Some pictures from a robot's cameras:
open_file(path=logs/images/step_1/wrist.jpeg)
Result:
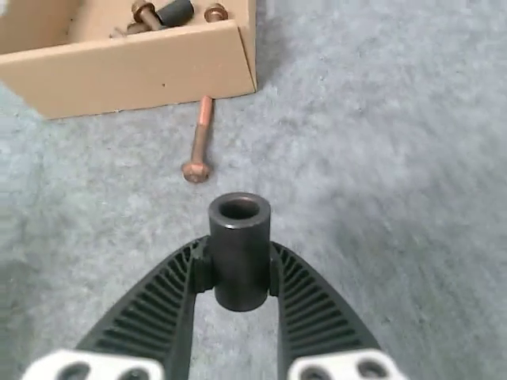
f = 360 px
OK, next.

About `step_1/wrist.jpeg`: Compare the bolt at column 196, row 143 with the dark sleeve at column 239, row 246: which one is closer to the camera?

The dark sleeve, by the look of it.

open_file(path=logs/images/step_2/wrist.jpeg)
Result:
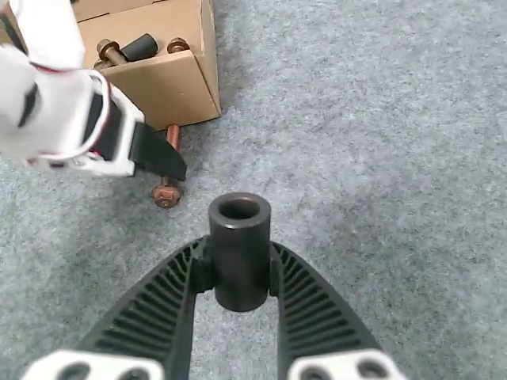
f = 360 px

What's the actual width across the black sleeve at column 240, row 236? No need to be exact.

roughly 0.02 m

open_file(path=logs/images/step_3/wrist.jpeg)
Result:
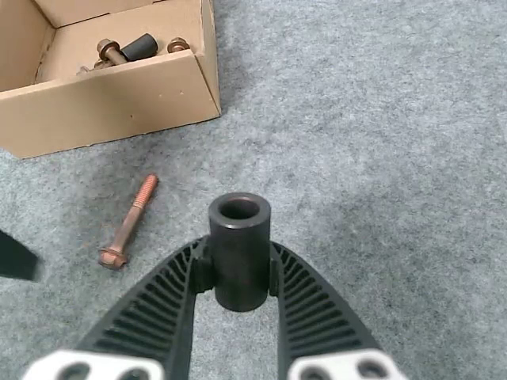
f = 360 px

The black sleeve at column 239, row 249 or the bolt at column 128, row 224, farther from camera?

That's the bolt.

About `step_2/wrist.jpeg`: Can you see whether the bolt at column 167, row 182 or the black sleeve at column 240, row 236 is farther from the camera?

Looks like the bolt.

